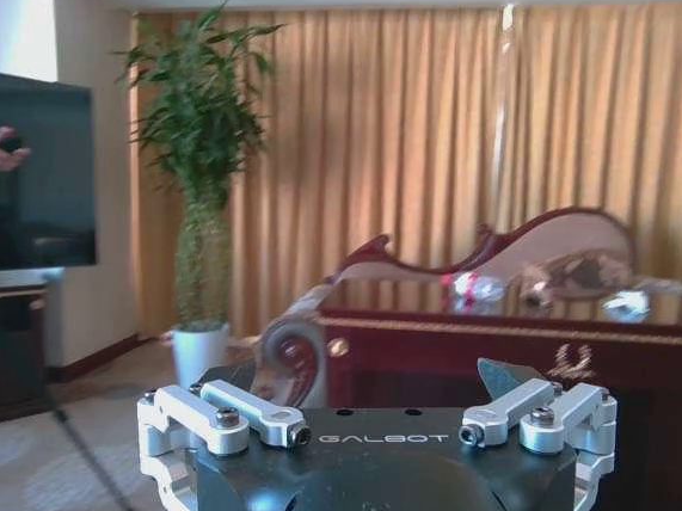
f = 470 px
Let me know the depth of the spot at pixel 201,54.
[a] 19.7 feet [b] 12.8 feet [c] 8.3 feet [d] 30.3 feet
[c]
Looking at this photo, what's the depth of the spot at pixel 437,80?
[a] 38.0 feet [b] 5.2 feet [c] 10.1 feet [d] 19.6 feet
[c]
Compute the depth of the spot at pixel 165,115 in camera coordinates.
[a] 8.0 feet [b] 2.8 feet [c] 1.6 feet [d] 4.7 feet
[a]
